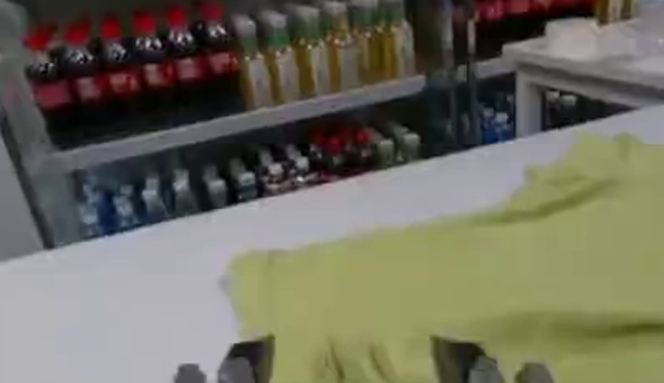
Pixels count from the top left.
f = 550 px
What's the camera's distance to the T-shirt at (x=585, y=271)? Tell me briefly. Looking through the camera, the T-shirt at (x=585, y=271) is about 365 millimetres away.
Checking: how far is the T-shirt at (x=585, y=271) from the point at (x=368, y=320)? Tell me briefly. Going straight from the T-shirt at (x=585, y=271) to the point at (x=368, y=320) covers 150 millimetres.
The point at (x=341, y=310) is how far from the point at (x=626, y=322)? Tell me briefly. distance from the point at (x=626, y=322) to the point at (x=341, y=310) is roughly 170 millimetres
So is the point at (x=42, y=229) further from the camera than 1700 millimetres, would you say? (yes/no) No.
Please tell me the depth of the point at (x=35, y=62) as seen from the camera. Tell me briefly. The z-distance from the camera to the point at (x=35, y=62) is 1120 millimetres.
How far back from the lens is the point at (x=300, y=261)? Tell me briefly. In this image, the depth of the point at (x=300, y=261) is roughly 433 millimetres.
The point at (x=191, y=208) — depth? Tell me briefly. The range from the camera to the point at (x=191, y=208) is 1277 millimetres.
